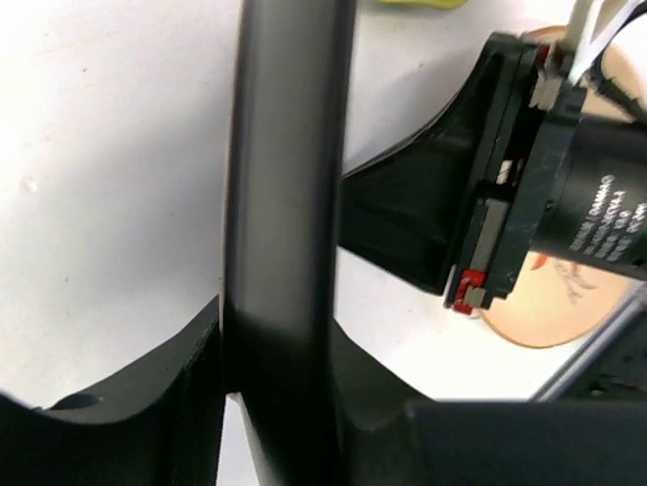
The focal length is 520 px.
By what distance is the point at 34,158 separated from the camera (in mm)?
193

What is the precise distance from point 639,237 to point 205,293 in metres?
0.172

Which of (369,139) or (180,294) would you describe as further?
(369,139)

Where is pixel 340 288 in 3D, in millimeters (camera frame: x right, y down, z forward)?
(9, 24, 275)

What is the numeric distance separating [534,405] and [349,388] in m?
0.051

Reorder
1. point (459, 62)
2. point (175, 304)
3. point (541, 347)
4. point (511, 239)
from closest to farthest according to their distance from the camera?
point (511, 239) → point (175, 304) → point (459, 62) → point (541, 347)

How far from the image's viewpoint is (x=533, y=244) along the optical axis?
19.2 cm

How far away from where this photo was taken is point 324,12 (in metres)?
0.080

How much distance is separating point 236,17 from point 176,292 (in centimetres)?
12.7

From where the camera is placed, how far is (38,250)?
19.7cm

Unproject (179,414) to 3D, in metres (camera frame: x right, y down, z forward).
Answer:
(-0.022, 0.026, 0.077)

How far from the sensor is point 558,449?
0.033 meters

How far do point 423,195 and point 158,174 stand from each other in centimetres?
11.2

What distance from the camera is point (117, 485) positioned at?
53 mm

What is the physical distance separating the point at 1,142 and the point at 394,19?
20.0cm

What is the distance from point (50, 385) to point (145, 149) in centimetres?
10.6

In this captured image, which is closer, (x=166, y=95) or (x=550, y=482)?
(x=550, y=482)

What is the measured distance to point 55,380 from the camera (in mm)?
205

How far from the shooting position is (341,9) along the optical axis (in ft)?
0.256

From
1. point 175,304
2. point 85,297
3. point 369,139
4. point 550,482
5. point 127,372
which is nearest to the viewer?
point 550,482

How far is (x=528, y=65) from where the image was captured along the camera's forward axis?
0.175 meters

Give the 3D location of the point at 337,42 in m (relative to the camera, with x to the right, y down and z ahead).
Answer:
(0.002, -0.031, 0.079)

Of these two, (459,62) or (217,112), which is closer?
(217,112)
